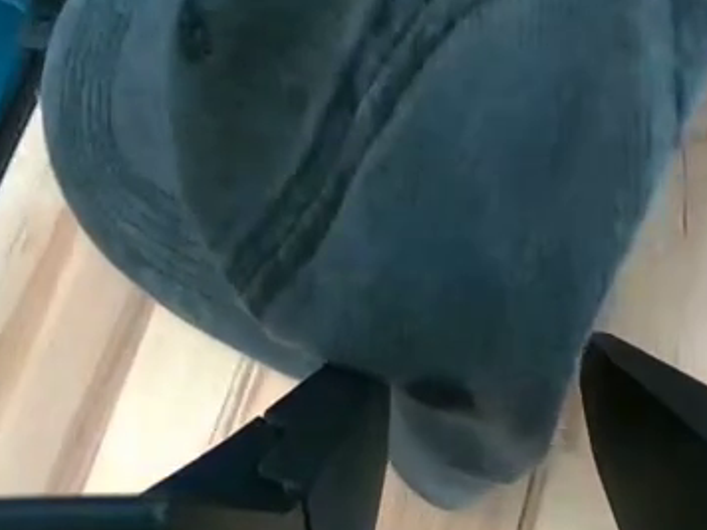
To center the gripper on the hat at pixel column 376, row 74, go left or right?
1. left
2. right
1
